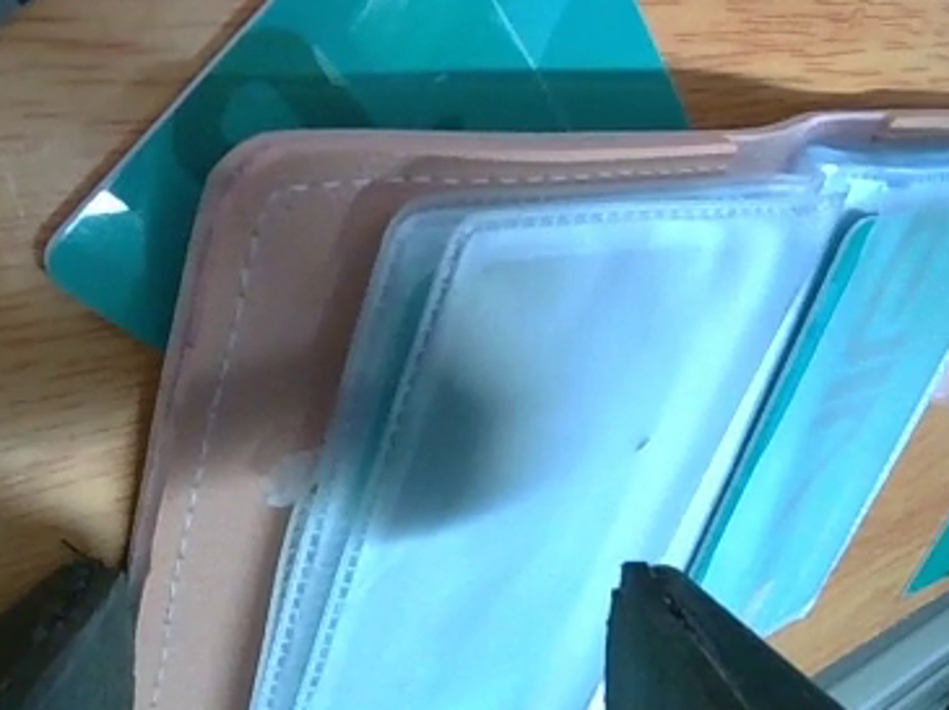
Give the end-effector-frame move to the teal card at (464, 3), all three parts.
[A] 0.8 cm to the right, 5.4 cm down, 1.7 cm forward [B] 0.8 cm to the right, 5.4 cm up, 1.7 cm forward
B
